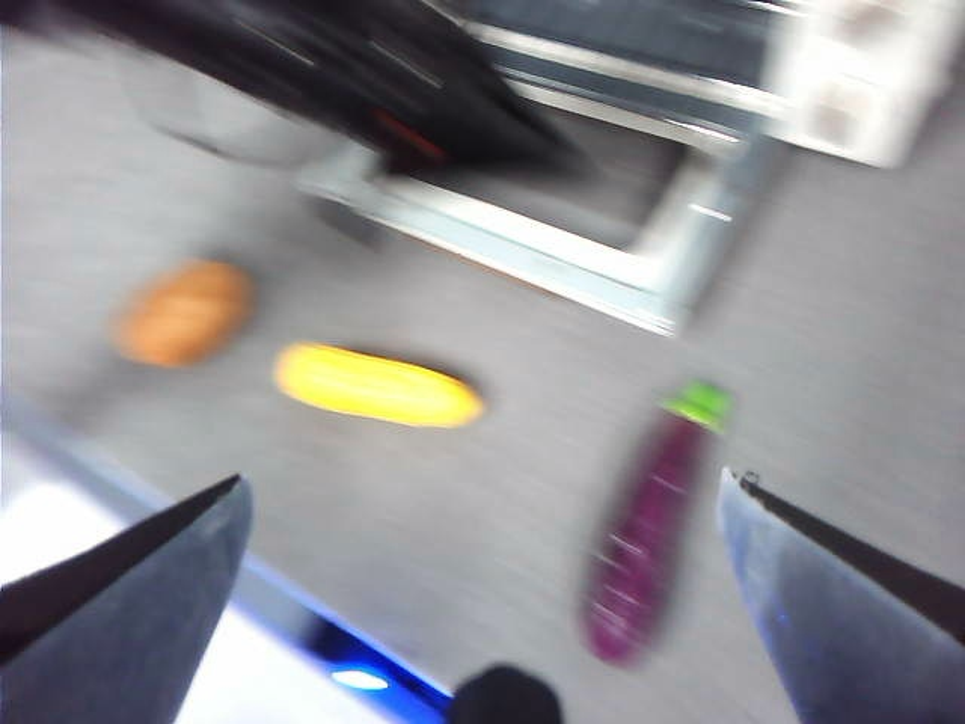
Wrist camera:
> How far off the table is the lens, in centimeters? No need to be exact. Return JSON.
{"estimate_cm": 44}
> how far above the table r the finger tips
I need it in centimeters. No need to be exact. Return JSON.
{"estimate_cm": 31}
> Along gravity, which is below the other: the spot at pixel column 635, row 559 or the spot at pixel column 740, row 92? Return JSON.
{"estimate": "spot at pixel column 635, row 559"}
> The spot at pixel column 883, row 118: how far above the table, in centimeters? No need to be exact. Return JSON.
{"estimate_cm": 7}
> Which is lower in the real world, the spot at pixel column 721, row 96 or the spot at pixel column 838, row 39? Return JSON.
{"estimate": "spot at pixel column 721, row 96"}
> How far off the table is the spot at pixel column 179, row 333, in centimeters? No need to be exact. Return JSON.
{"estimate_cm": 5}
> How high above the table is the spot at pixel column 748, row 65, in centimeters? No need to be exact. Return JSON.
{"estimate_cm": 7}
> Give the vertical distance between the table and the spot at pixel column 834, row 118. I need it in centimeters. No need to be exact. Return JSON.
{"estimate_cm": 6}
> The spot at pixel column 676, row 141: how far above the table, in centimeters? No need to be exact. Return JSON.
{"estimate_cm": 0}
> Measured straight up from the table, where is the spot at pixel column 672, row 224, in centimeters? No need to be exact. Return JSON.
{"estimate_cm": 0}
